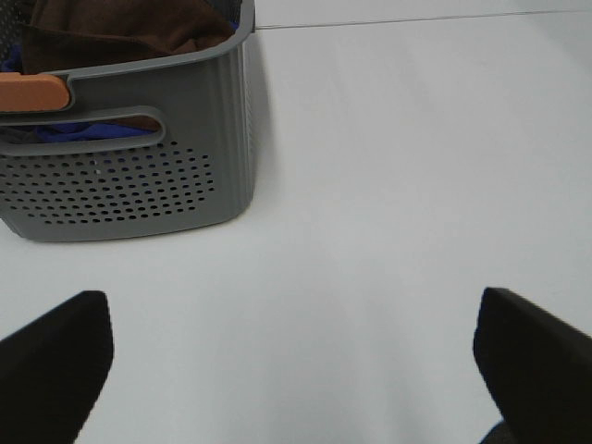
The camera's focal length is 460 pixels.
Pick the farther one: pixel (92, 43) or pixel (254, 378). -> Pixel (92, 43)
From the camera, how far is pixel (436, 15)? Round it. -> 70 cm
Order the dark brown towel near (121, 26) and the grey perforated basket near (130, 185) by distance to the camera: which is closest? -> The grey perforated basket
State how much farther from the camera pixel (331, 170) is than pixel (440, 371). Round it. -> 14 cm
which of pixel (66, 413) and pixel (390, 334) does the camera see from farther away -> Pixel (390, 334)
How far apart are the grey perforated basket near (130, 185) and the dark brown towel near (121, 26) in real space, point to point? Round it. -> 22 cm
